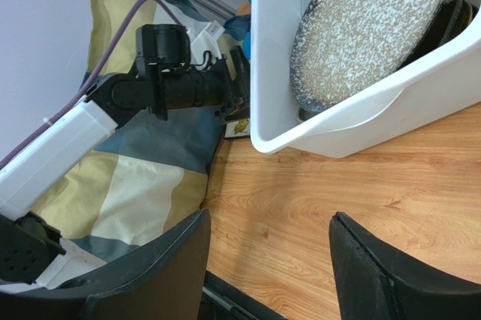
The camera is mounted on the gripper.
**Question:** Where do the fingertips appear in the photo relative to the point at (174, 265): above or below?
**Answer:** above

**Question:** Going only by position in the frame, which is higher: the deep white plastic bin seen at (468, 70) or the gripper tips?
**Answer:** the deep white plastic bin seen at (468, 70)

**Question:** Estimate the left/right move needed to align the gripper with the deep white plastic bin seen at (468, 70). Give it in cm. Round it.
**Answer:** 18 centimetres to the right

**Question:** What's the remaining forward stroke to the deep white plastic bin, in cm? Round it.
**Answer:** 19 centimetres

